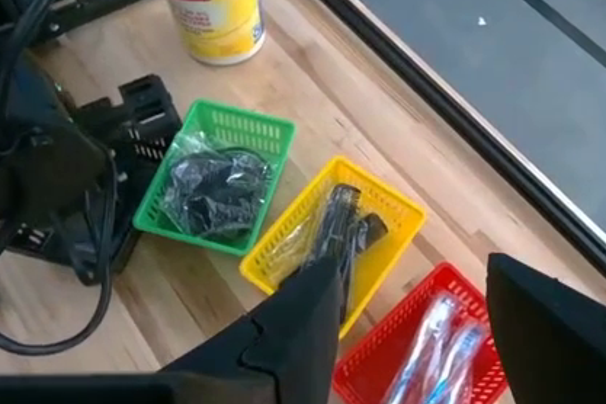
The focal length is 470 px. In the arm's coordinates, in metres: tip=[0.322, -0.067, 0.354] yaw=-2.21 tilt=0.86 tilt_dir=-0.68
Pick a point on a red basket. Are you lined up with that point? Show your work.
Red basket: pixel (368, 366)
Where the gripper would land if lowered straight down: (366, 400)
Error right in the image ≈ 0.002 m
Error up in the image ≈ 0.030 m
Image right, in the arm's axes = (cos(yaw), sin(yaw)) = (cos(-2.21), sin(-2.21)) = (-0.597, -0.803)
Image up, in the arm's axes = (-sin(yaw), cos(yaw)) = (0.803, -0.597)
Move = error right × image right + error up × image up = 0.002 × (-0.597, -0.803) + 0.030 × (0.803, -0.597) = (0.023, -0.020) m
Goal = tip + move = (0.322, -0.067) + (0.023, -0.020) = (0.345, -0.087) m
Distance to move = √(0.023² + (-0.020)²) = 0.030 m
Lined up (within 0.02 m)? 0.030 ≥ 0.02, so no
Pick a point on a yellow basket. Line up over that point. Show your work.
Yellow basket: pixel (384, 202)
Where the gripper would land if lowered straight down: (366, 400)
Error right in the image ≈ 0.015 m
Error up in the image ≈ 0.186 m
Image right, in the arm's axes = (cos(yaw), sin(yaw)) = (cos(-2.21), sin(-2.21)) = (-0.597, -0.803)
Image up, in the arm's axes = (-sin(yaw), cos(yaw)) = (0.803, -0.597)
Move = error right × image right + error up × image up = 0.015 × (-0.597, -0.803) + 0.186 × (0.803, -0.597) = (0.140, -0.123) m
Goal = tip + move = (0.322, -0.067) + (0.140, -0.123) = (0.462, -0.190) m
Distance to move = √(0.140² + (-0.123)²) = 0.186 m
Lined up before the move (within 0.02 m)? 0.186 ≥ 0.02, so no
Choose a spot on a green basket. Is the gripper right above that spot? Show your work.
Green basket: pixel (260, 132)
Where the gripper would land if lowered straight down: (366, 400)
Error right in the image ≈ -0.119 m
Error up in the image ≈ 0.264 m
Image right, in the arm's axes = (cos(yaw), sin(yaw)) = (cos(-2.21), sin(-2.21)) = (-0.597, -0.803)
Image up, in the arm's axes = (-sin(yaw), cos(yaw)) = (0.803, -0.597)
Move = error right × image right + error up × image up = -0.119 × (-0.597, -0.803) + 0.264 × (0.803, -0.597) = (0.283, -0.062) m
Goal = tip + move = (0.322, -0.067) + (0.283, -0.062) = (0.605, -0.129) m
Distance to move = √(0.283² + (-0.062)²) = 0.290 m
Lined up (within 0.02 m)? 0.290 ≥ 0.02, so no
